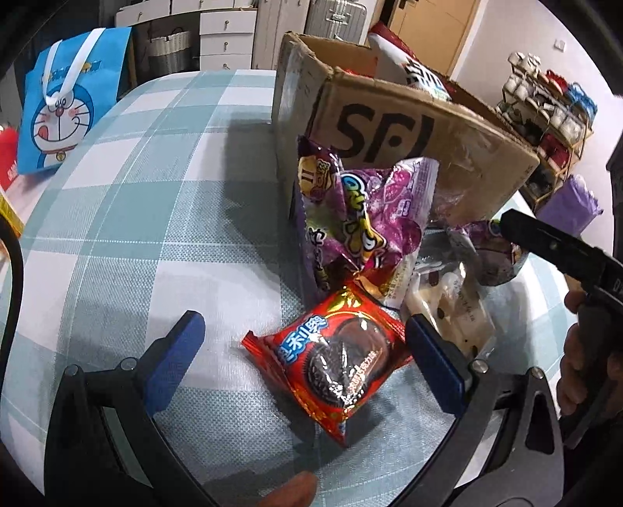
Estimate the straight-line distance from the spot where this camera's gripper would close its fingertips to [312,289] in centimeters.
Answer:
3.8

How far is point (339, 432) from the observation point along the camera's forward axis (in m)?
0.101

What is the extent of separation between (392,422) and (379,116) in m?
0.202

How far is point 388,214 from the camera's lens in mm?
157

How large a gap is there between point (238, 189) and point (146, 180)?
0.110m

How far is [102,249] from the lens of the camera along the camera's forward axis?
16.2cm

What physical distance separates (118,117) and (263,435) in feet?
1.633

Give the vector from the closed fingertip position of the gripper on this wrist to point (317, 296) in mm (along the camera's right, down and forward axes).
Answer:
(9, 1, 33)

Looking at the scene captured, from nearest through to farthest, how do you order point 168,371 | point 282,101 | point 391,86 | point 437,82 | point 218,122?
point 168,371, point 391,86, point 437,82, point 282,101, point 218,122

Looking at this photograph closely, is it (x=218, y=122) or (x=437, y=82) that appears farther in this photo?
(x=218, y=122)

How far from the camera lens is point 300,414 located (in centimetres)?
12.7

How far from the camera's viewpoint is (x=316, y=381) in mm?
110

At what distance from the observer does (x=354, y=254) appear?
0.453ft

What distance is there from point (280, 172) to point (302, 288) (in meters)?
0.126

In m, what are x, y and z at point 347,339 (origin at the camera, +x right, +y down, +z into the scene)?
(0.024, 0.052, 0.125)

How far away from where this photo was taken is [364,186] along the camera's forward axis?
13.7cm

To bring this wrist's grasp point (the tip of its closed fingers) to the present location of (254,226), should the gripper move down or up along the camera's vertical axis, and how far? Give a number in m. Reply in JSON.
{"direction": "up", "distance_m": 0.051}

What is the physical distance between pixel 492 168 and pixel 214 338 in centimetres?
27.2

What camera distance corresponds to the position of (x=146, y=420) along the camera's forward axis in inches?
1.57

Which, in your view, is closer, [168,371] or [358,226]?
[168,371]

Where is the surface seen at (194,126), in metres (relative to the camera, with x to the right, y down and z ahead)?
(-0.156, -0.168, 0.285)

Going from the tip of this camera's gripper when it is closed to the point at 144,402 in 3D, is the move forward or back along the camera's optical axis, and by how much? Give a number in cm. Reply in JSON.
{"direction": "back", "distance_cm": 8.2}

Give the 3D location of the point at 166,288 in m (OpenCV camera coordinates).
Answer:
(-0.105, 0.032, 0.159)

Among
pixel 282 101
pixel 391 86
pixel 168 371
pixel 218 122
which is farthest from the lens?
pixel 218 122

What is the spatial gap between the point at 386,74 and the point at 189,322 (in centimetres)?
20.7

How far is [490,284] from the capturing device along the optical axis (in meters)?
0.175

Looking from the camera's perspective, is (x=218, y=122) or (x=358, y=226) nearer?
(x=358, y=226)
